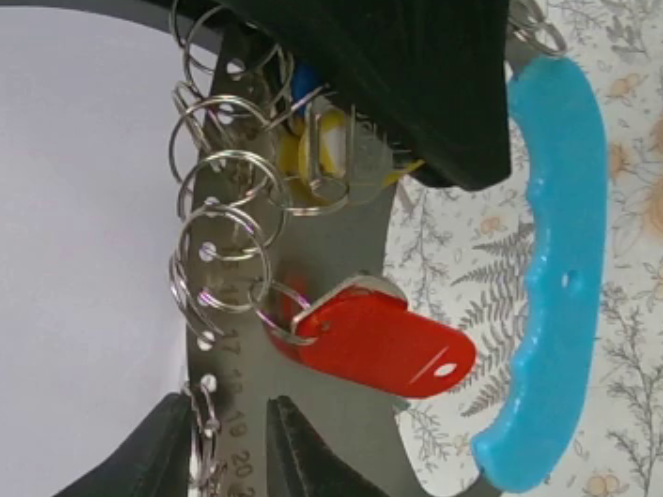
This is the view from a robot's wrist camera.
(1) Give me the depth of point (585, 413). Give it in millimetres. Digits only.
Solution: 401
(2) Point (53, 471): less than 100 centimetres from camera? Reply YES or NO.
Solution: YES
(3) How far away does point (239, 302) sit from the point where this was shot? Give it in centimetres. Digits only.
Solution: 15.0
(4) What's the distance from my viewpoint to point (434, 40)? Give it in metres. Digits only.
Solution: 0.154
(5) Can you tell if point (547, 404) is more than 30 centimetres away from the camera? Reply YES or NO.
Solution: NO
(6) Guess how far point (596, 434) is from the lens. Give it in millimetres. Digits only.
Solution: 393
